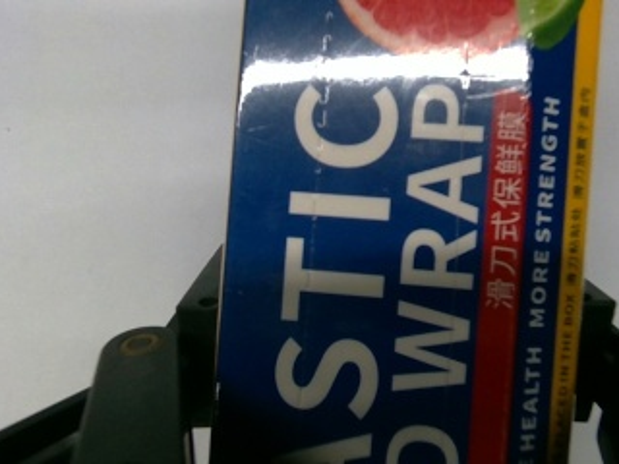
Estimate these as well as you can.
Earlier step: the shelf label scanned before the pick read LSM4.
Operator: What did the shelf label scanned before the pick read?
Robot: The shelf label read LSM4.
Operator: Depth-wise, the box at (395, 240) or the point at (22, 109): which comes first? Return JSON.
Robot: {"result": "box at (395, 240)"}
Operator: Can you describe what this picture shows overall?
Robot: A mostly blue package with large white lettering, fruit pictures and red and yellow strips stands out against a plain, pale background. Dark gripper parts are visible on both sides of it. A bright band of glare crosses its upper part.
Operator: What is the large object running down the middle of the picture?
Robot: It's a box of plastic food wrap.
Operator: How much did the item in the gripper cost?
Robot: I can't tell its cost, because no price is visible in the photo.
